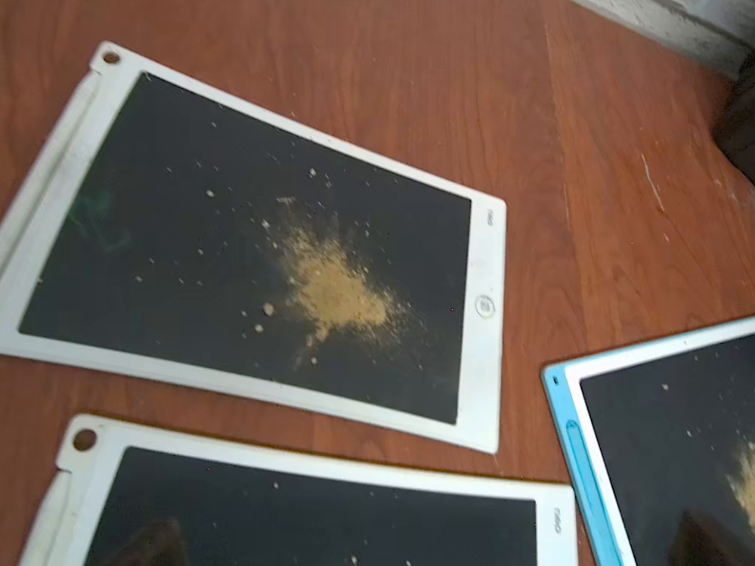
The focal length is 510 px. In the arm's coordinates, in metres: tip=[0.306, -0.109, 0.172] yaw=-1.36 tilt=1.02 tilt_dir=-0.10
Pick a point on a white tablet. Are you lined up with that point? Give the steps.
White tablet: at (314, 530)
Spot straight below the gripper: (273, 530)
Gap right in the image ~ 0.018 m
Gap up in the image ~ -0.001 m
Image right, in the arm's axes = (cos(yaw), sin(yaw)) = (cos(-1.36), sin(-1.36)) = (0.209, -0.978)
Image up, in the arm's axes = (-sin(yaw), cos(yaw)) = (0.978, 0.209)
Move = gap right * image right + gap up * image up = 0.018 * (0.209, -0.978) + (-0.001) * (0.978, 0.209) = (0.003, -0.018) m
New position = tip + move = (0.306, -0.109) + (0.003, -0.018) = (0.309, -0.127) m
Length of the move = sqrt(0.003**2 + (-0.018)**2) = 0.018 m
Lined up (within 0.02 m)? 0.018 < 0.02, so yes
